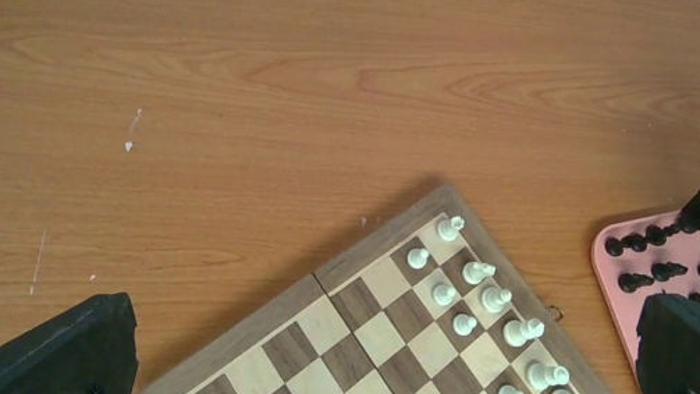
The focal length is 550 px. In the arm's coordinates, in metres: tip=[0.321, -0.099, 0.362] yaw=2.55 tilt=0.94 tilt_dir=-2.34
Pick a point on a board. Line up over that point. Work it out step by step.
Board: pixel (352, 369)
Where the gripper would land: (275, 392)
Offset right in the picture ≈ 0.053 m
Offset up in the picture ≈ 0.015 m
Picture right, in the arm's axes = (cos(yaw), sin(yaw)) = (cos(2.55), sin(2.55)) = (-0.830, 0.558)
Picture up, in the arm's axes = (-sin(yaw), cos(yaw)) = (-0.558, -0.830)
Move = offset right × picture right + offset up × picture up = 0.053 × (-0.830, 0.558) + 0.015 × (-0.558, -0.830) = (-0.052, 0.017) m
Target = tip + move = (0.321, -0.099) + (-0.052, 0.017) = (0.269, -0.082) m
Distance to move = √((-0.052)² + 0.017²) = 0.055 m
Already lined up (within 0.02 m)? 0.055 ≥ 0.02, so no
